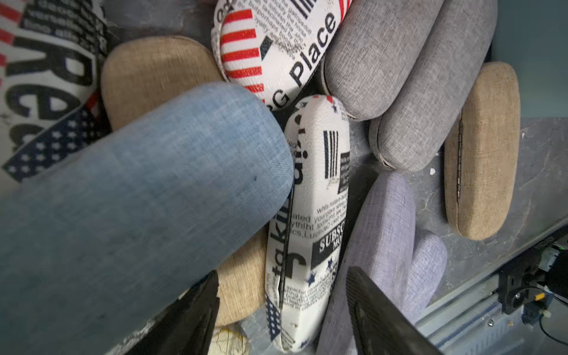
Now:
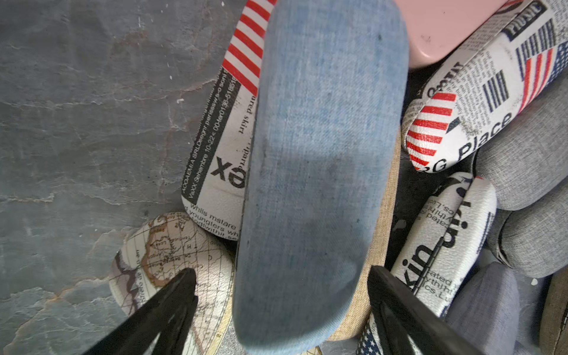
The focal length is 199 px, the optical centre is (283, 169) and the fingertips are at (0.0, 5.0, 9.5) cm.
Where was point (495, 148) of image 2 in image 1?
[334, 58]
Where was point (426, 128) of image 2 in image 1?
[238, 62]
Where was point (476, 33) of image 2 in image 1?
out of view
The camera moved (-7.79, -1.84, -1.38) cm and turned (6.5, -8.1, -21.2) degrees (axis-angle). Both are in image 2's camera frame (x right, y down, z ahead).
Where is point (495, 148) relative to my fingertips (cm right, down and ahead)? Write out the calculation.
In image 1: (334, 58)
Lens distortion: small
With the camera's turn undone = (334, 58) rotated by (-6.5, 8.1, 21.2) degrees = (395, 111)
Disparity in x = 395 - 495 = -100 px
Pixels from centre = 395 - 283 = 112 px
Depth = (focal length · move right - pixels from centre · move ahead) / disparity = (199 · (-7.79) - 112 · (-1.38)) / (-100) = (-1550.21 - (-154.56)) / (-100) = -1395.65 / (-100) = 14.0 cm
Right of the camera = (x - centre x) · depth / focal length = (495 - 283) · 14.0 / 199 = 14.9 cm
Down from the camera = (y - centre y) · depth / focal length = (148 - 169) · 14.0 / 199 = -1.5 cm
Offset = (right, down, depth) - fingertips = (14.9, -1.5, 14.0) - (0.0, 5.0, 9.5) = (14.9, -6.5, 4.5) cm
Would the fingertips close on that exact spot? no
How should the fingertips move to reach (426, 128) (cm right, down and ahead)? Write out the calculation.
In image 1: (238, 62)
Lens distortion: small
With the camera's turn undone = (238, 62) rotated by (-6.5, 8.1, 21.2) degrees = (303, 87)
Disparity in x = 303 - 426 = -123 px
Pixels from centre = 303 - 283 = 20 px
Depth = (focal length · move right - pixels from centre · move ahead) / disparity = (199 · (-7.79) - 20 · (-1.38)) / (-123) = (-1550.21 - (-27.6)) / (-123) = -1522.61 / (-123) = 12.4 cm
Right of the camera ≈ 9.0 cm
Down from the camera ≈ -2.4 cm
Offset = (right, down, depth) - fingertips = (9.0, -2.4, 12.4) - (0.0, 5.0, 9.5) = (9.0, -7.4, 2.9) cm
Would the fingertips close on that exact spot? no
